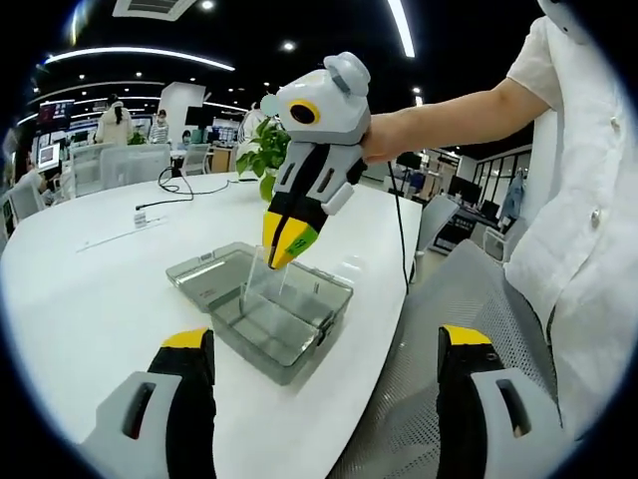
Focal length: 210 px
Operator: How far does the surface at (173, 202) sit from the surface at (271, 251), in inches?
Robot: 25.0
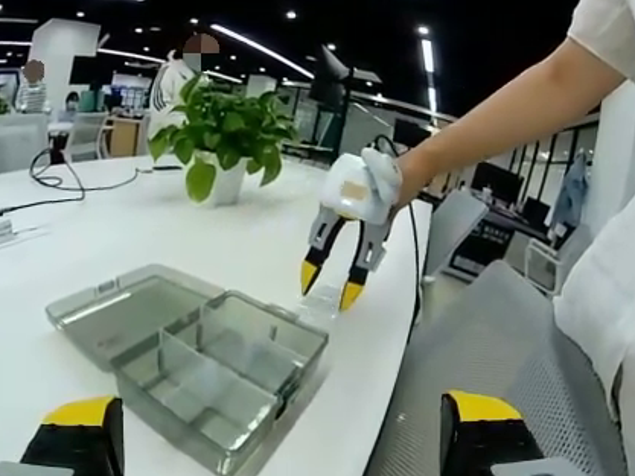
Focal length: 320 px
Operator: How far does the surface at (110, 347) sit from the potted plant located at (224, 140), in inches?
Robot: 22.3
